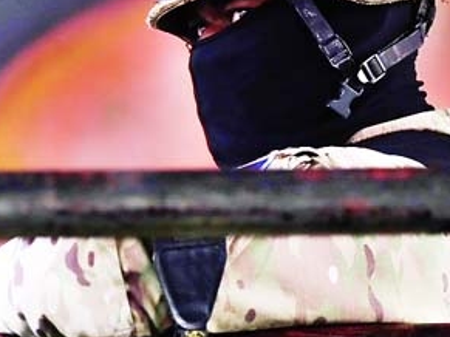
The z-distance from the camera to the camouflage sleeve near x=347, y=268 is 1.94 m.
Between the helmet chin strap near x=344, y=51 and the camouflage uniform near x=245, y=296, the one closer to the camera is the camouflage uniform.
